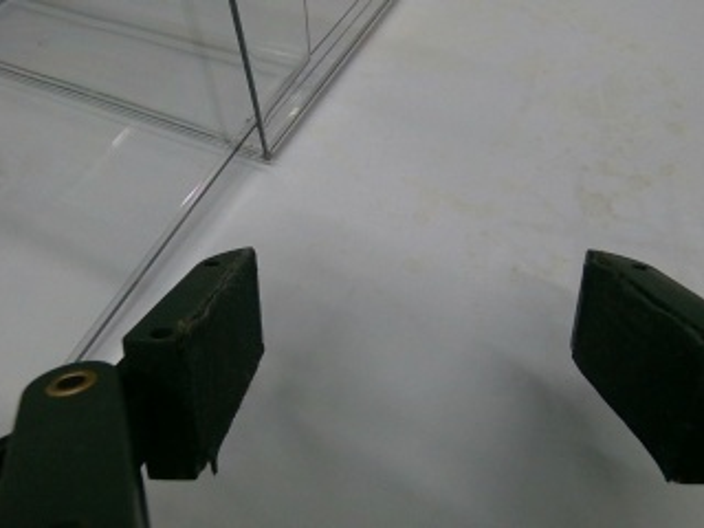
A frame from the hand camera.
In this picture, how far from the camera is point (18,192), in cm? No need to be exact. 15
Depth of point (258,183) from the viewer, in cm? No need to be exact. 15
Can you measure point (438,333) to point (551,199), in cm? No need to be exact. 6
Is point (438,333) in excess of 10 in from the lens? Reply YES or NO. NO
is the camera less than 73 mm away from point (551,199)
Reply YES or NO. NO
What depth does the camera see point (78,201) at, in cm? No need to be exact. 15
